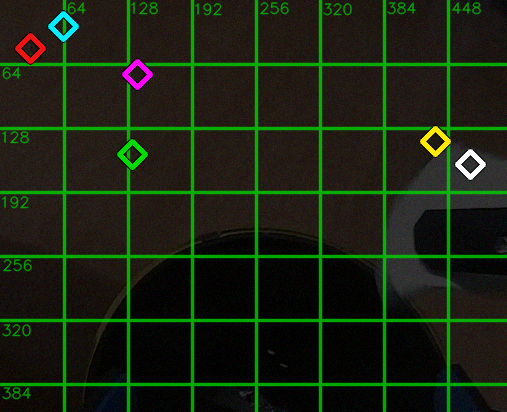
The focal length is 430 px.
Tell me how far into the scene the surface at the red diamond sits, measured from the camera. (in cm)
About 80.5cm
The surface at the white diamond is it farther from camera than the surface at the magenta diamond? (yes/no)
No
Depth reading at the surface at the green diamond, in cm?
About 66.5cm
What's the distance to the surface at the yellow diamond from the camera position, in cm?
About 89.7cm
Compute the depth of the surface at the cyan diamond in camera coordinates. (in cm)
About 87.7cm
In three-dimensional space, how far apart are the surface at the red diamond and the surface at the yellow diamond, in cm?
About 90.6cm
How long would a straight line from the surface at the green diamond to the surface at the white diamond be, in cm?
About 59.7cm
